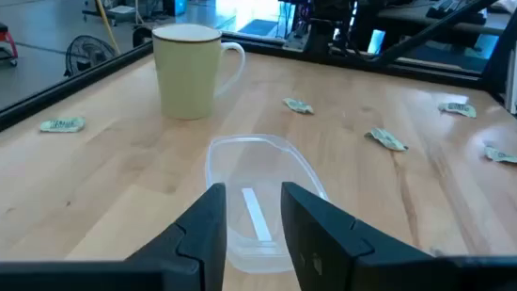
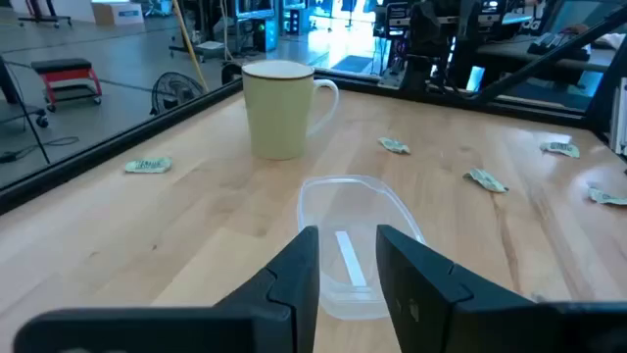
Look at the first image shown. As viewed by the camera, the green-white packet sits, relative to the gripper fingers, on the right.
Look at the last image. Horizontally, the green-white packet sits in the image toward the right.
